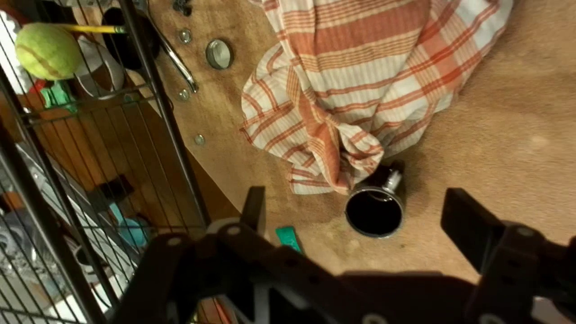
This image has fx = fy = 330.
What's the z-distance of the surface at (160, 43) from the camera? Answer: Approx. 51.5 cm
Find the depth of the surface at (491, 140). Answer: Approx. 40.2 cm
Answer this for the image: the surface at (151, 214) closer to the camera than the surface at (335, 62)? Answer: No
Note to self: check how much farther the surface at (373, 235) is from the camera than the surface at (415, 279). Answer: Approx. 32.8 cm
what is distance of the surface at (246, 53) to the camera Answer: Approx. 47.5 cm
